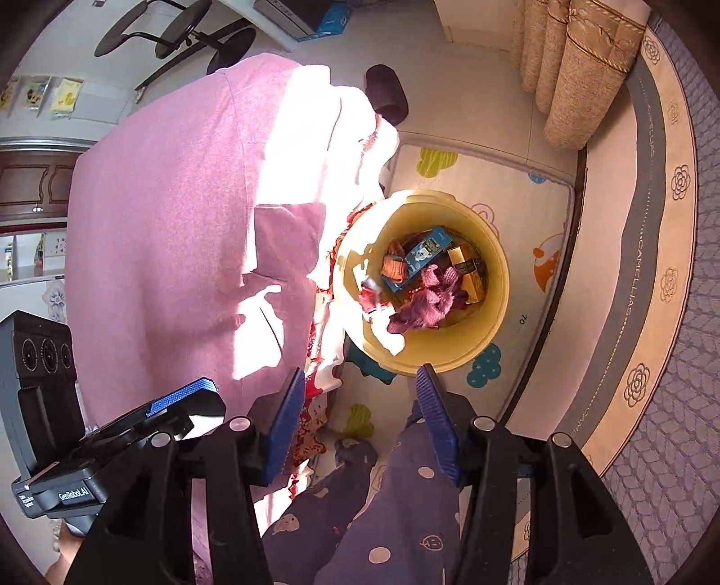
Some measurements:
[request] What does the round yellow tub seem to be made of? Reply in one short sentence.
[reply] It seems to be made of plastic.
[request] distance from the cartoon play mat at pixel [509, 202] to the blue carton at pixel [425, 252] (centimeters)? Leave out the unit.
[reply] 25.5
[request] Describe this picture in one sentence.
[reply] A gripper is held above a round yellow tub with a few items in it, which stands on a patterned mat between a pink-covered piece of furniture and a bed or sofa with a quilted cover.
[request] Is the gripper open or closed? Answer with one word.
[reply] Open
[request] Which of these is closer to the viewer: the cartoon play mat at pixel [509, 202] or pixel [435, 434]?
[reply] pixel [435, 434]
